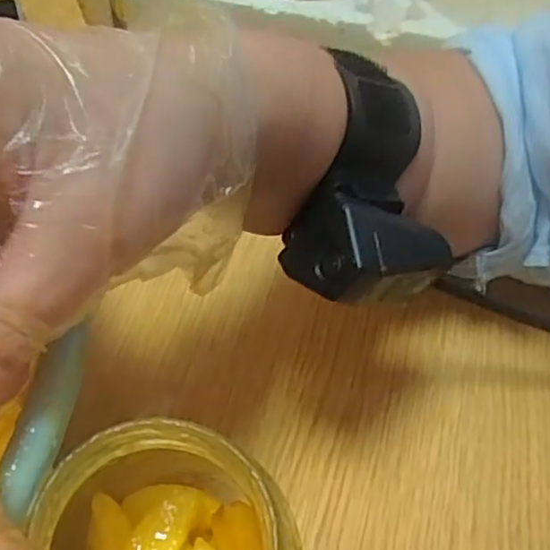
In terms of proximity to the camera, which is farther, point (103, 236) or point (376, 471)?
point (376, 471)

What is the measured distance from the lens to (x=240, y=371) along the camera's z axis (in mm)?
328

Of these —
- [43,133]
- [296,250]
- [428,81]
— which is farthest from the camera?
[428,81]

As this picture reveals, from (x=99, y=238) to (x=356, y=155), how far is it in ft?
0.38

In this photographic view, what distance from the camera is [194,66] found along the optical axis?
0.17 metres

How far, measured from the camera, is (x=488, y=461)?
30.9cm

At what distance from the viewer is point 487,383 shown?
331 millimetres

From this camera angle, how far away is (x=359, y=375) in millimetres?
327

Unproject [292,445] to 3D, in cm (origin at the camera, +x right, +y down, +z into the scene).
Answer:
(0.7, 8.0, 30.3)

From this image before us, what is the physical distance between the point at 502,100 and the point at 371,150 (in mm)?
83

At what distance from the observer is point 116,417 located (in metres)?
0.30

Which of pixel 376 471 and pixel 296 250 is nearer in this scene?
pixel 296 250

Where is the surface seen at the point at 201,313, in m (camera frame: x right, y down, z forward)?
(-0.039, 0.021, 0.337)

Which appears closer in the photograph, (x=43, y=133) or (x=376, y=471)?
(x=43, y=133)

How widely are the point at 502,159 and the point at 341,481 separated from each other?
0.16 m

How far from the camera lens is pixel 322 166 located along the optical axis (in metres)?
0.23

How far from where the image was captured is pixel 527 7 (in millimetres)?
444

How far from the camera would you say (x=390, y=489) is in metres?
0.29

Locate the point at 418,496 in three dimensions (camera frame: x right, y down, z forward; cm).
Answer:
(6.3, 9.9, 29.5)

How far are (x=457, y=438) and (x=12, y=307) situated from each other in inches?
9.16

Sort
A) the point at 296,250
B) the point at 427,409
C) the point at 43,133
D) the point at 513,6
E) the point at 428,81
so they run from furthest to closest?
the point at 513,6 > the point at 427,409 > the point at 428,81 > the point at 296,250 > the point at 43,133

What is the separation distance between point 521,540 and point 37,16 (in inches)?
18.97

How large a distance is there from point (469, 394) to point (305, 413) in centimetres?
8.1
